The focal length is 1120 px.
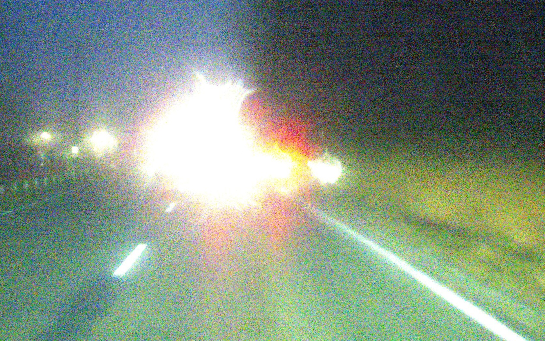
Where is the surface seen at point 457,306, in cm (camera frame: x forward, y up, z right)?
(1135, -137, 187)

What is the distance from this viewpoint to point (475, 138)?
29974mm

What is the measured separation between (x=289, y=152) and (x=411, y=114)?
38.8 ft

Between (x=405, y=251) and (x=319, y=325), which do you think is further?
(x=405, y=251)

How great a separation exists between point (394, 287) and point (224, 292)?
6.98 ft

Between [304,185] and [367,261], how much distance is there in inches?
536

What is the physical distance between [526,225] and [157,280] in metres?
6.08

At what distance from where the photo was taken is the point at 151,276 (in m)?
14.3

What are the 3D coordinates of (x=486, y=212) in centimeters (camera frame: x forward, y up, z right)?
(1969, -74, 376)

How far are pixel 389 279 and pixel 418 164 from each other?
19988 mm

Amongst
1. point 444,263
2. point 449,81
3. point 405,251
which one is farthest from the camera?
point 449,81

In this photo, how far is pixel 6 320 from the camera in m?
10.1

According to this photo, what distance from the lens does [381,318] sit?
35.0ft

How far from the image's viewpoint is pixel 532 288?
11210mm

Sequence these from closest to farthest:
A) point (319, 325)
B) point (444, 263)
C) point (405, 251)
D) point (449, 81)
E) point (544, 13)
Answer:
point (319, 325), point (444, 263), point (405, 251), point (544, 13), point (449, 81)

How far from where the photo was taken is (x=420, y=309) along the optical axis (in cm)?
1116

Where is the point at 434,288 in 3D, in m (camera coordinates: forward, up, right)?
(13.01, -1.36, 1.89)

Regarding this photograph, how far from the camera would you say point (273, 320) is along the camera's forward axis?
10.6 meters

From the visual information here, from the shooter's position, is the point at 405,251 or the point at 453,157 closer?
the point at 405,251

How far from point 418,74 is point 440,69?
4136 mm

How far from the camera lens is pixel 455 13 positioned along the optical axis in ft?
106

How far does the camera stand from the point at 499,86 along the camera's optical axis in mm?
29862

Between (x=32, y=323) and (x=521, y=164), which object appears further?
(x=521, y=164)
